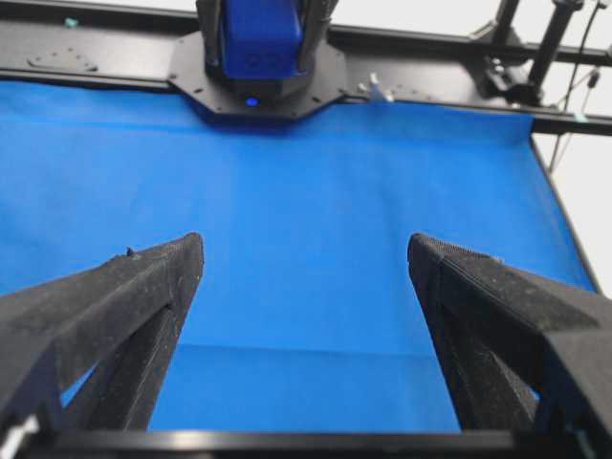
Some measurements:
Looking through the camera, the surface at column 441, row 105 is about 69.7 centimetres away.
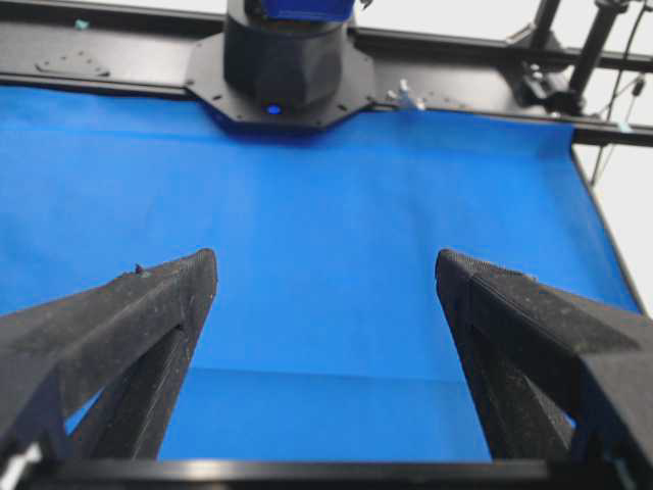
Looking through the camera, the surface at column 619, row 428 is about 8.7 centimetres away.
